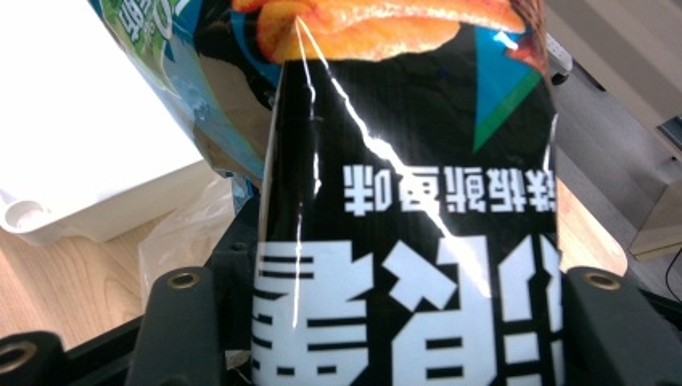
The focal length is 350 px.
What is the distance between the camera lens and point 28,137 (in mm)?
268

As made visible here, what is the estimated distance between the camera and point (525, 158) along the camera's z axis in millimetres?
64

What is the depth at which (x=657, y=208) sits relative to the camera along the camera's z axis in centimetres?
149.2

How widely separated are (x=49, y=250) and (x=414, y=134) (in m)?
0.282

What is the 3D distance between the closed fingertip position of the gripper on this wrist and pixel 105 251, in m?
0.227

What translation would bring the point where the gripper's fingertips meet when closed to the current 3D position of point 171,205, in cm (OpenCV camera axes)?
(-13.6, 0.3, 15.1)

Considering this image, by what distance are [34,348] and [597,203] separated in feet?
5.653

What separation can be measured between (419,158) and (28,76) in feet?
1.203

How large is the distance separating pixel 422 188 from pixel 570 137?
180.1 centimetres

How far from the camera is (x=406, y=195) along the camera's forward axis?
0.198 feet

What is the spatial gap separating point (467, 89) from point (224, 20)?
0.047 metres

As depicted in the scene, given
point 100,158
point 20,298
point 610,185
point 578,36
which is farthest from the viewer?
point 610,185

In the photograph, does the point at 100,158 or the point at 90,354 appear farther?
the point at 100,158

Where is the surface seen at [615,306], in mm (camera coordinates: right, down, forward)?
(53, 22, 66)

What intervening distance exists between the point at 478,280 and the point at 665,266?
178.7 cm

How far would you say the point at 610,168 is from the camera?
1530 millimetres

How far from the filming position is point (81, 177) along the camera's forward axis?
26.8 centimetres

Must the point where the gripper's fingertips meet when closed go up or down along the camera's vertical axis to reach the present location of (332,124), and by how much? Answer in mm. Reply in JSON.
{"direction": "up", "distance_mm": 18}

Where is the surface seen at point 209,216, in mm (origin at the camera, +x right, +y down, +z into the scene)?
(-80, 14, 213)

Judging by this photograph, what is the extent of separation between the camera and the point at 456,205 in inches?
2.42

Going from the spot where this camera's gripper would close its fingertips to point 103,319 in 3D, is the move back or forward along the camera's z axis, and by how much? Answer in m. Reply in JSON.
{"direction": "forward", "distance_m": 0.118}

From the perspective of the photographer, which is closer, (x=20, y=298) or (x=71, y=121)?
(x=20, y=298)

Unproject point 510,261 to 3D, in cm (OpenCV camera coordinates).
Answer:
(3.1, 1.2, 6.2)

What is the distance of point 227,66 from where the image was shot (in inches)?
2.76

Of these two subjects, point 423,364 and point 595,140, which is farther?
point 595,140

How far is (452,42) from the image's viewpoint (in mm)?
64

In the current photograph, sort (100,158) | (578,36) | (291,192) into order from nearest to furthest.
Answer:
(291,192) → (100,158) → (578,36)
